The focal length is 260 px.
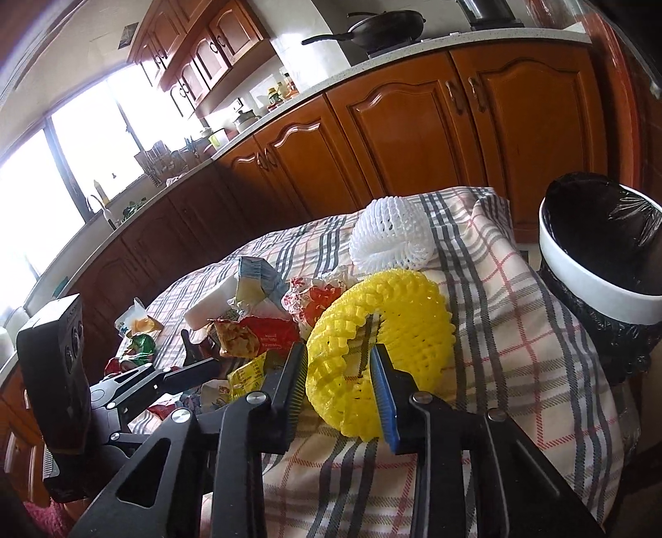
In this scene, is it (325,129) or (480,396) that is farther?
(325,129)

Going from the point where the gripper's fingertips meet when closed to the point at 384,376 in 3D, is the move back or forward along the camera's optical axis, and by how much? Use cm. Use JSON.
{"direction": "back", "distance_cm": 3.5}

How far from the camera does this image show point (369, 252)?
219 mm

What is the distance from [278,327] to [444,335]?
11.3cm

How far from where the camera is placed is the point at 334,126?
0.756 m

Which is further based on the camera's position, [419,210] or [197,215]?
[197,215]

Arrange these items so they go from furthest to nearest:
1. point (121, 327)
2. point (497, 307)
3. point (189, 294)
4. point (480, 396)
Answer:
point (189, 294), point (121, 327), point (497, 307), point (480, 396)

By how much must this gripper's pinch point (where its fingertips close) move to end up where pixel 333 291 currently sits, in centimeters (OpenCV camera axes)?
(-0.3, -3.0, 6.4)

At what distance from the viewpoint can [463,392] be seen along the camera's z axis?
0.124 m

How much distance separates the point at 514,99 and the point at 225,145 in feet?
4.075

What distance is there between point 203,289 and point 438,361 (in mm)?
450

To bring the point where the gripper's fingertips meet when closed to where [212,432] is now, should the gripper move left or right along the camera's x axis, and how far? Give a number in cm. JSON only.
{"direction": "left", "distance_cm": 4.1}

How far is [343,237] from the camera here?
33.4 centimetres

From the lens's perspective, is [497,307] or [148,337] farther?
[148,337]

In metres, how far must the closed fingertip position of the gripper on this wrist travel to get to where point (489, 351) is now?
0.100

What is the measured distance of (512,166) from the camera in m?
0.548

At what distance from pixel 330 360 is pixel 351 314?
26mm

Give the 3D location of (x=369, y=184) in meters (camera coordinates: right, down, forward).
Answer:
(0.121, -0.358, 0.876)

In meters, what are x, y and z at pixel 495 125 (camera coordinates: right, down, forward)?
(0.437, -0.432, 0.494)

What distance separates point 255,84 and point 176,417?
1.840m

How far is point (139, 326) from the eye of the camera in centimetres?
38.1

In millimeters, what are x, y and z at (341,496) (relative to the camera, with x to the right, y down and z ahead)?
(3, 122, 108)

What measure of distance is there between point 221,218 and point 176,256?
0.336 metres

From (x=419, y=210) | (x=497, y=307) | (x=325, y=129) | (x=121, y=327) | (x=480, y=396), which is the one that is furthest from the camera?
(x=325, y=129)

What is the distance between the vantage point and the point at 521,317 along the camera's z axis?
139 mm

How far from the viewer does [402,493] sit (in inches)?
3.87

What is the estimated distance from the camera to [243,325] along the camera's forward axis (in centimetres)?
17.9
